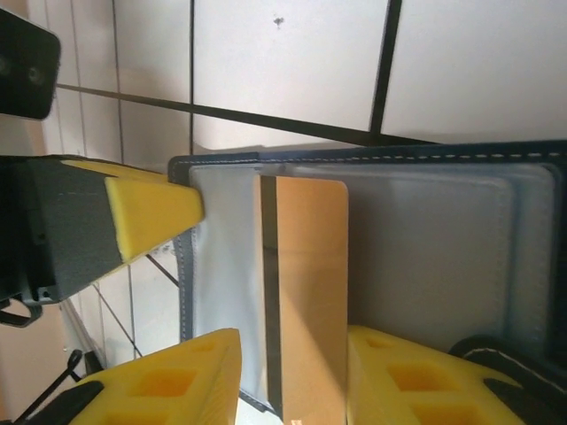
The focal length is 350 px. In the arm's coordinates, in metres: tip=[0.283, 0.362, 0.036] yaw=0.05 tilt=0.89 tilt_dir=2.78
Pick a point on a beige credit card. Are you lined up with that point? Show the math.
Beige credit card: pixel (304, 216)
Going straight down, the gripper lands at: (290, 345)
Error right in the image ≈ 0.003 m
Error up in the image ≈ 0.035 m
Image right, in the arm's axes = (cos(yaw), sin(yaw)) = (cos(0.05), sin(0.05)) = (0.999, 0.050)
Image up, in the arm's axes = (-sin(yaw), cos(yaw)) = (-0.050, 0.999)
Move = error right × image right + error up × image up = 0.003 × (0.999, 0.050) + 0.035 × (-0.050, 0.999) = (0.001, 0.035) m
Goal = tip + move = (0.283, 0.362) + (0.001, 0.035) = (0.284, 0.397) m
Distance to move = √(0.001² + 0.035²) = 0.035 m
Lined up (within 0.02 m)? 0.035 ≥ 0.02, so no
